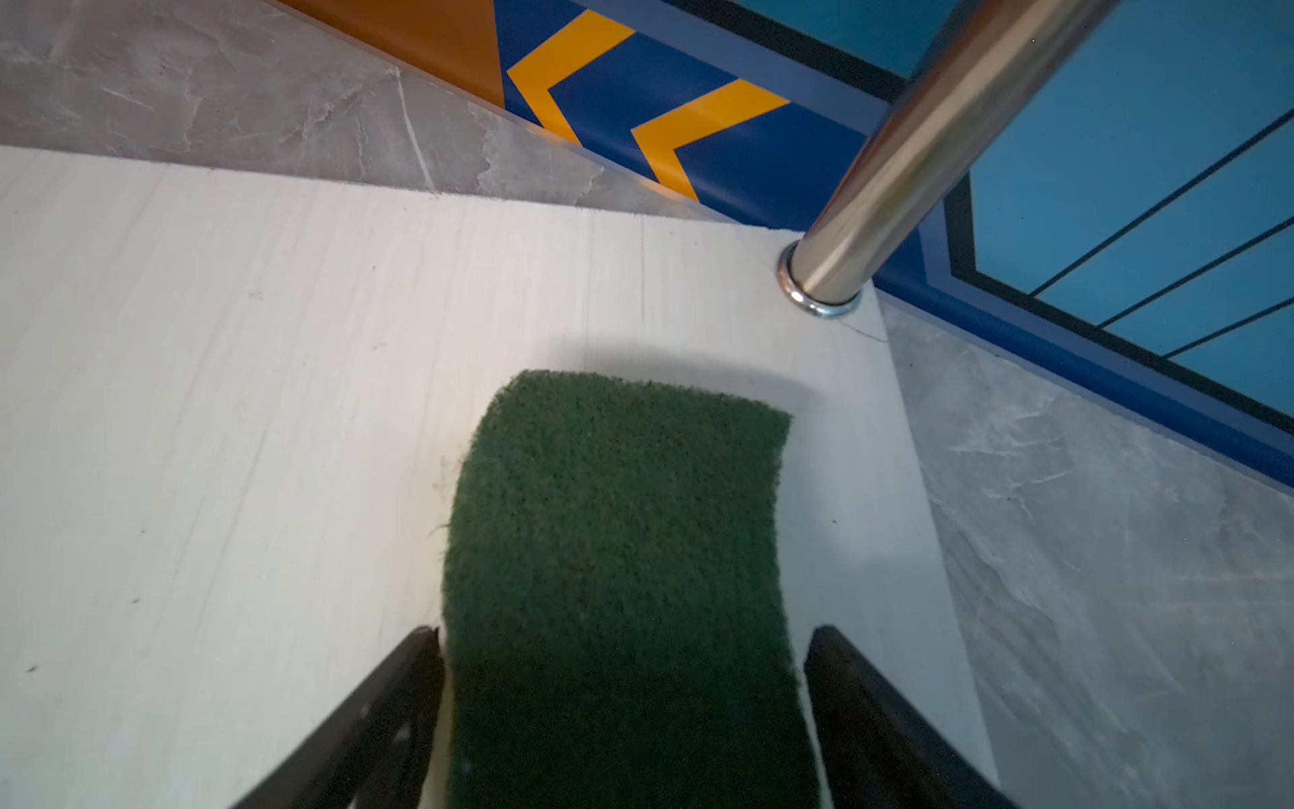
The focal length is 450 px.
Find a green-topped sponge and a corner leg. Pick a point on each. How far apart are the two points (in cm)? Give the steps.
Green-topped sponge: pixel (615, 504), depth ≈ 9.3 cm
Corner leg: pixel (881, 160), depth ≈ 11.7 cm
Offset in the image plane ≈ 10.3 cm
Depth offset = 11.7 − 9.3 = 2.4 cm
Distance = √(offset in the image plane² + depth offset²) = √(10.3² + 2.4²) = 10.6 cm
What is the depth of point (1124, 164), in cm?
18.6
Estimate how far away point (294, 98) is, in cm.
24.9
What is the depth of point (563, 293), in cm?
14.4
